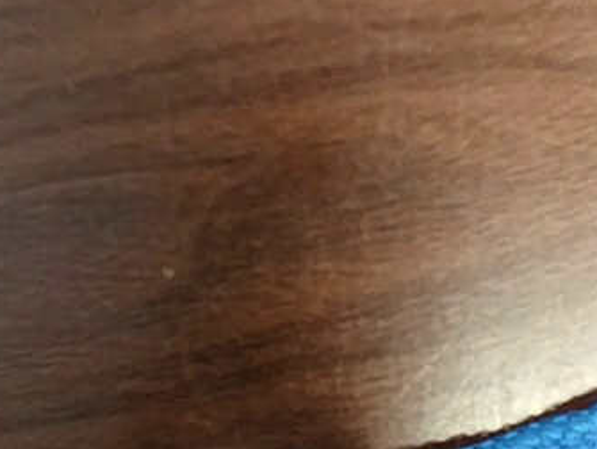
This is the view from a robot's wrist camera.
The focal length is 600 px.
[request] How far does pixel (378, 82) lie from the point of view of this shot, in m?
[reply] about 0.079 m
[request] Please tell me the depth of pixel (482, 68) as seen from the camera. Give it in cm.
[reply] about 7.8 cm
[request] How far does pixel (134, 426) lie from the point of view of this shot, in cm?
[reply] about 9.3 cm
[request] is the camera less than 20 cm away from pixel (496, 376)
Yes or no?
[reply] yes
